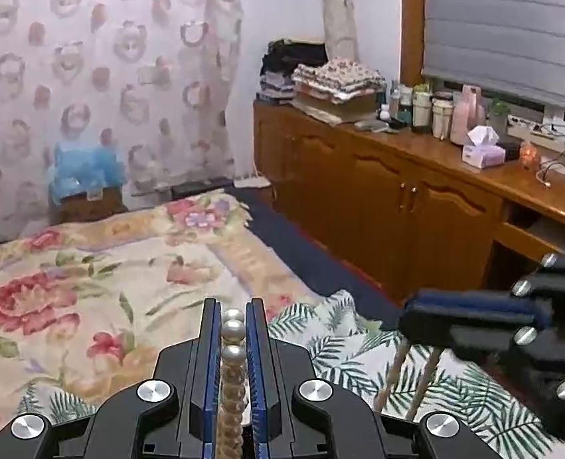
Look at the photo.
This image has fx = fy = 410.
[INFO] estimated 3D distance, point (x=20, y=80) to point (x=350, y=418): 201.8 cm.
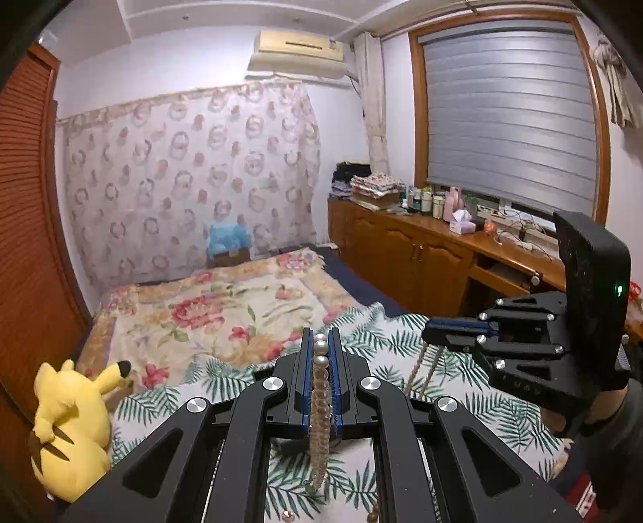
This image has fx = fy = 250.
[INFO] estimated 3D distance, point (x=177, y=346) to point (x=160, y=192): 138.6 cm.
